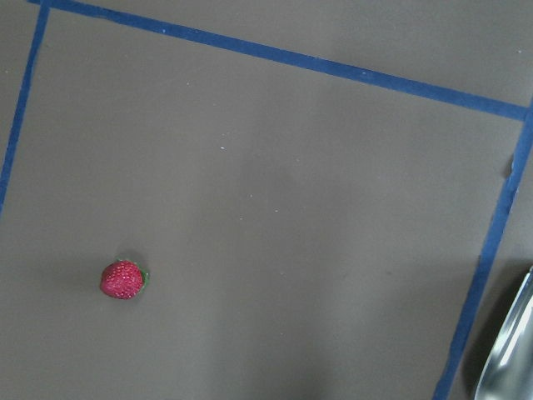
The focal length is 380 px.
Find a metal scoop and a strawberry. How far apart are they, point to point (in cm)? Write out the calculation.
Metal scoop: at (505, 379), depth ≈ 26.2 cm
Strawberry: at (125, 279), depth ≈ 30.2 cm
Offset in the image plane ≈ 28.1 cm
Depth offset = 30.2 - 26.2 = 4.0 cm
Total distance = sqrt(offset in the image plane^2 + depth offset^2) = sqrt(28.1^2 + 4.0^2) = 28.4 cm
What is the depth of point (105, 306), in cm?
33.1
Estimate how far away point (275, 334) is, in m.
0.31
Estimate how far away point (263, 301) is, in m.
0.31
